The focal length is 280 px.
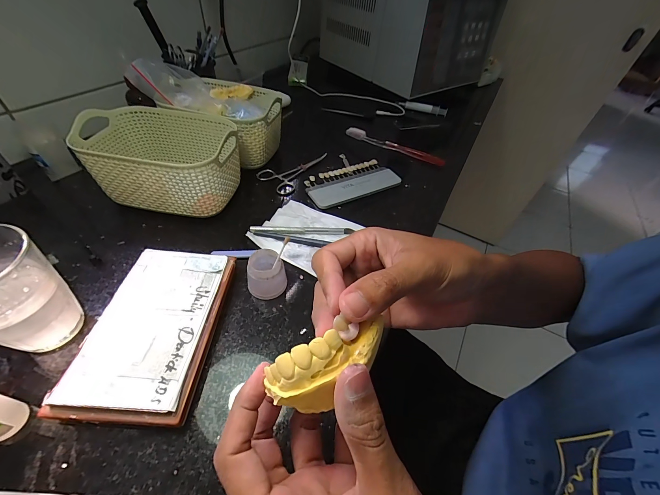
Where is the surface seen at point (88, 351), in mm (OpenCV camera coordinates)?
(-188, 81, 218)

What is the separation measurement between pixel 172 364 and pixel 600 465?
31.0 centimetres

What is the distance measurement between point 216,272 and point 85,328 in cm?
12.0

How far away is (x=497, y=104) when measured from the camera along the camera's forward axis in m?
1.005

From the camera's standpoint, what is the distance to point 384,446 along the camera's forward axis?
0.387ft

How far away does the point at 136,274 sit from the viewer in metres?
0.268

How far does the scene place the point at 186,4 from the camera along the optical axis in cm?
58.5

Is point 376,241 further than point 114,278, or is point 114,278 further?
point 114,278

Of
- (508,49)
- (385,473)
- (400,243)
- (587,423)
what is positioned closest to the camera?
(385,473)

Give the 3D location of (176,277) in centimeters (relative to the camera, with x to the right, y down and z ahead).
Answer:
(-14.8, 2.9, 27.1)

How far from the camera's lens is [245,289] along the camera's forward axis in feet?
0.957

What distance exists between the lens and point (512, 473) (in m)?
0.267

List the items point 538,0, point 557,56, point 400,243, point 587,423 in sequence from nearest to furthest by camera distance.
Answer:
point 400,243 → point 587,423 → point 538,0 → point 557,56

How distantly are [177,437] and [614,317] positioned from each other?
38.0 cm

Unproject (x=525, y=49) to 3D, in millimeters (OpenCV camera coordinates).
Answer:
(595, -602, 854)

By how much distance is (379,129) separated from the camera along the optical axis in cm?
63.2

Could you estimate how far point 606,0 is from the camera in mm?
806

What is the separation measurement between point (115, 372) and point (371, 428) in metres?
0.201

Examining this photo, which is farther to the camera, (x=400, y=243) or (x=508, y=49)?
(x=508, y=49)

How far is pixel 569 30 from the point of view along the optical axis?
0.851 m

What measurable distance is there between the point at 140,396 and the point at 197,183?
0.209m

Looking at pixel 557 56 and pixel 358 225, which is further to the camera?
pixel 557 56

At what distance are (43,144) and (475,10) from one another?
2.883ft
